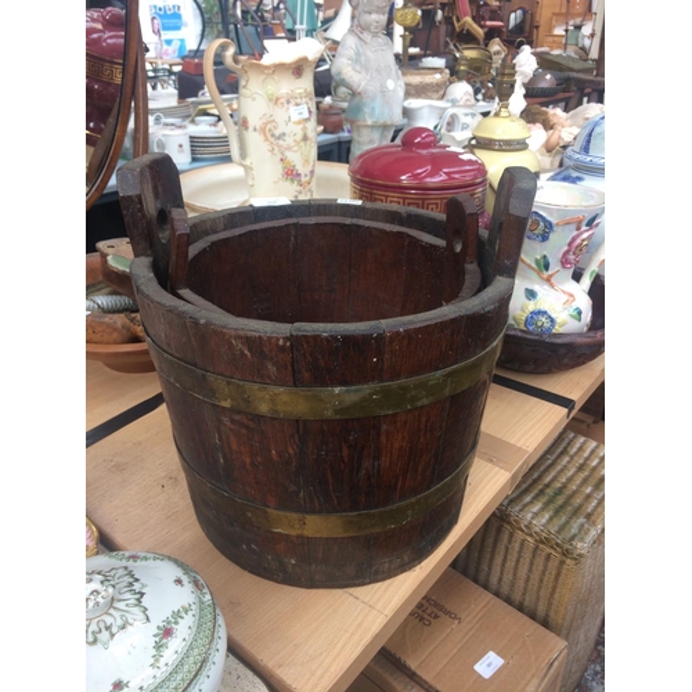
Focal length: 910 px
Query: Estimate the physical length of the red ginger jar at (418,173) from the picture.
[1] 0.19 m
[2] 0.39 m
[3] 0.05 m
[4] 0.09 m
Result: [1]
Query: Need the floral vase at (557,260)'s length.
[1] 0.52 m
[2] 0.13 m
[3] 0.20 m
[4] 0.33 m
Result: [3]
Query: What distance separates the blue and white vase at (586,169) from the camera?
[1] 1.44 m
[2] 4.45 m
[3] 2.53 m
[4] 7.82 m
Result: [1]
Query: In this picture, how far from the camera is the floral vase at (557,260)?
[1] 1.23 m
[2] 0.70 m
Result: [1]
